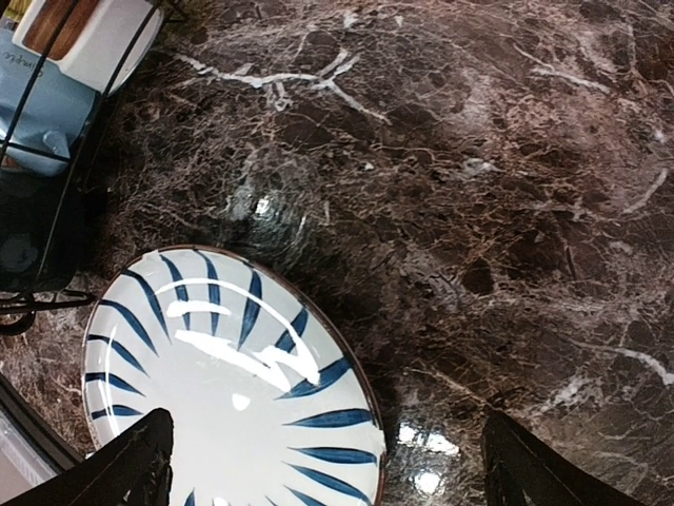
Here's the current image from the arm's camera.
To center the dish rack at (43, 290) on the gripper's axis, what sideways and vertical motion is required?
left 198 millimetres, then down 21 millimetres

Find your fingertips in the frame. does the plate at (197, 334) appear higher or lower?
higher

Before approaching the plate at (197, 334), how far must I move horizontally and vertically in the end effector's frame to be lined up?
left 71 millimetres, then down 31 millimetres

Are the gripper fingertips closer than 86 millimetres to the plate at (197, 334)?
no

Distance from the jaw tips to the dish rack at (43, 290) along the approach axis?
104 millimetres

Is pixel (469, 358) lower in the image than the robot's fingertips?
no

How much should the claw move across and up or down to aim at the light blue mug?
left 191 millimetres, then up 99 millimetres

